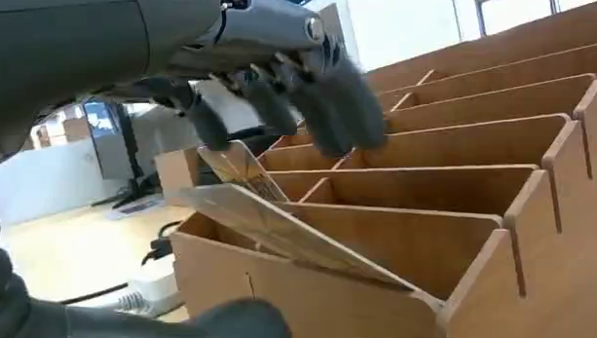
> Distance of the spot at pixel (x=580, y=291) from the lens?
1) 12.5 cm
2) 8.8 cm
1)
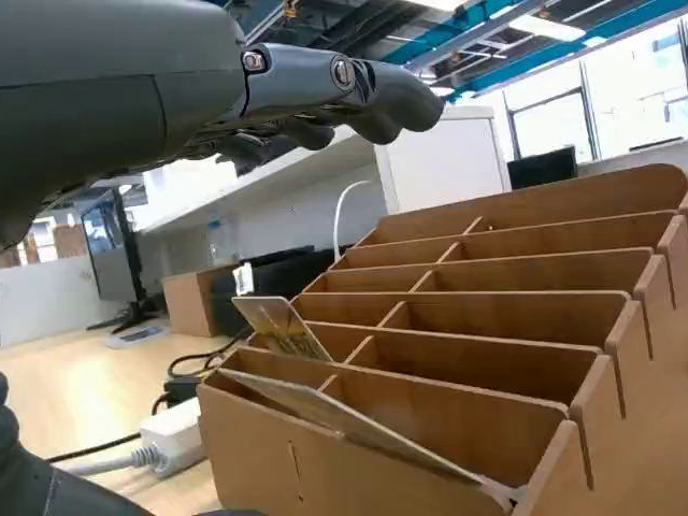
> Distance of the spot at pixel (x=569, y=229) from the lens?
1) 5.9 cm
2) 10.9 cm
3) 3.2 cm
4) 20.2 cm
4)
